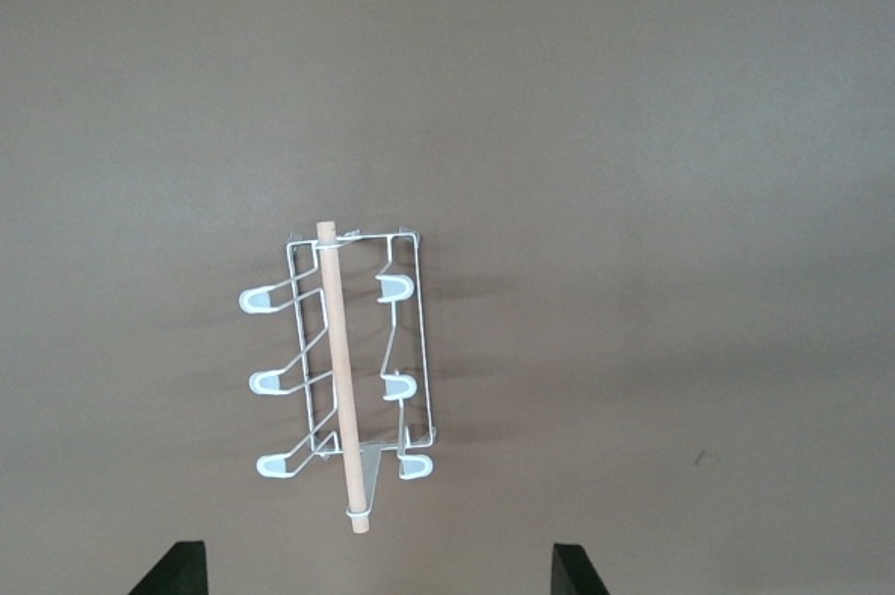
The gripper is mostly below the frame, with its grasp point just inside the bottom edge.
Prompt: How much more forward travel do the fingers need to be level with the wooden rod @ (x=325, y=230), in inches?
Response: about 10.9 inches

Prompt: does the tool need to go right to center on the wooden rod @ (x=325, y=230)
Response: no

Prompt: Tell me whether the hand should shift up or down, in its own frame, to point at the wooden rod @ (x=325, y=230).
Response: up

